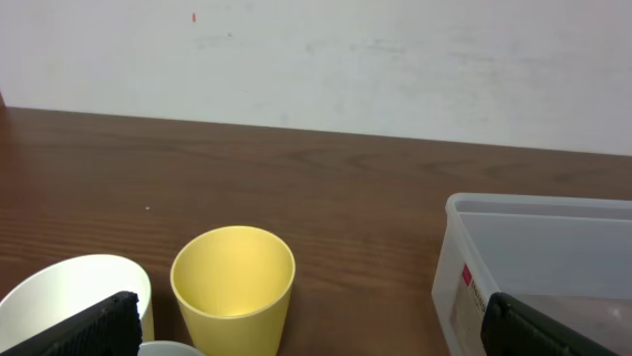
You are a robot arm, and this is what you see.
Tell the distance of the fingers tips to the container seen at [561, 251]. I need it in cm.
About 30.2 centimeters.

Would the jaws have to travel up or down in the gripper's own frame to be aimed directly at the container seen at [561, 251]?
Down.

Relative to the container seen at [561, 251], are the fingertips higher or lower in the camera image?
Lower.

